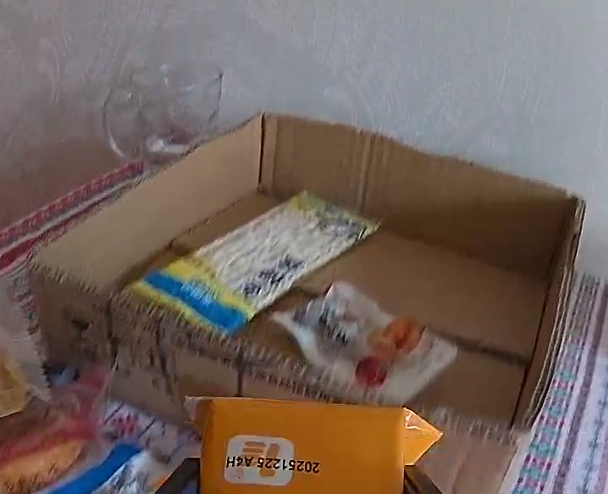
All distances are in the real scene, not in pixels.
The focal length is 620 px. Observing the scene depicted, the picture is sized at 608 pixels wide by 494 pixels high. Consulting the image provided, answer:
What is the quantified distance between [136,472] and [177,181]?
0.682 feet

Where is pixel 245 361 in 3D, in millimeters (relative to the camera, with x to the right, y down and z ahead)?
(-24, 46, 256)

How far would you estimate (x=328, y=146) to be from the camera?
1.569ft

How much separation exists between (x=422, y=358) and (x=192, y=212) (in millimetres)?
199

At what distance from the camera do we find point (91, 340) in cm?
30.2

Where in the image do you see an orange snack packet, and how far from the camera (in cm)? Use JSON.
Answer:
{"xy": [304, 486], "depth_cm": 11.9}

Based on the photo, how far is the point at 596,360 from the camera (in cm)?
38.2

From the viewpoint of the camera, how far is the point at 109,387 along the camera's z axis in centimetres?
31.7

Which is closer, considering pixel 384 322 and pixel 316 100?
pixel 384 322

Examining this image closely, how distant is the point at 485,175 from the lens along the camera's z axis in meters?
0.434

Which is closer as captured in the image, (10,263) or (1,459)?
(1,459)

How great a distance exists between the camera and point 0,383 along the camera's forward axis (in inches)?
6.81

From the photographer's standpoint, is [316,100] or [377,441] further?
[316,100]

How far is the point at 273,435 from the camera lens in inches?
5.02

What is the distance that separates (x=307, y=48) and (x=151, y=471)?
0.366 metres

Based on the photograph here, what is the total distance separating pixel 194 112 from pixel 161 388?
0.899ft

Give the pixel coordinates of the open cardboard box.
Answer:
(325, 376)

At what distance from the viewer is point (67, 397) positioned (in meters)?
0.262

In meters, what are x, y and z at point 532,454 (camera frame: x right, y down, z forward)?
(0.122, 0.108, 0.310)
